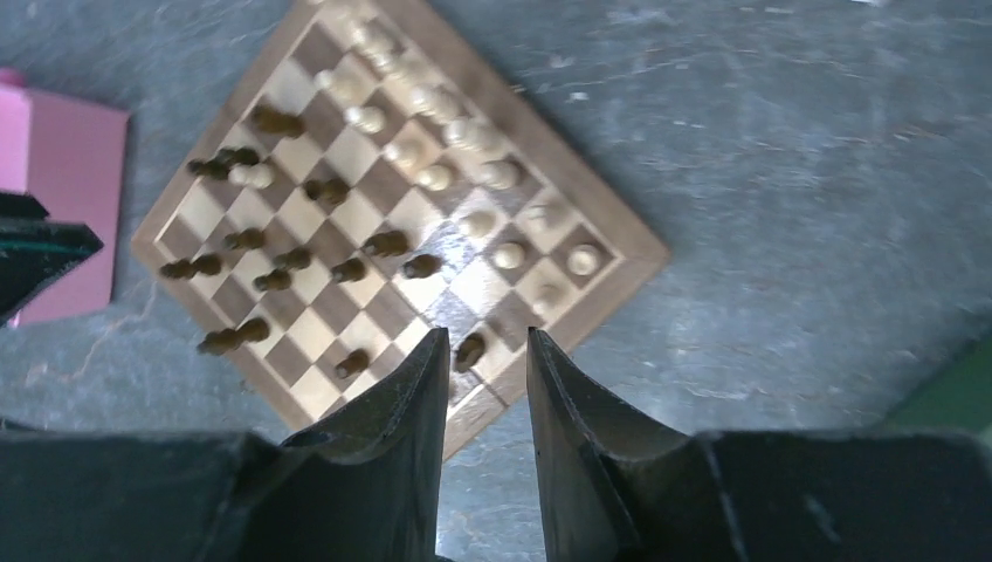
If the gripper ignored the item closer to the image's bottom edge, which of the dark pawn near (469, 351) or the pink block near (63, 135) would it pick?
Answer: the pink block
Loading items starting from the right side of the image, is the dark pawn loaded after or before the pink block near (63, 135)?
Answer: before
If I want to set a napkin beside the pink block near (63, 135) on the side away from the dark pawn, which side of the pink block near (63, 135) is that in the image, right or left?
Answer: left
Suppose the gripper picks items starting from the bottom of the frame and working up. Which of the dark pawn or the pink block near (63, 135) does it pick second?
Answer: the pink block
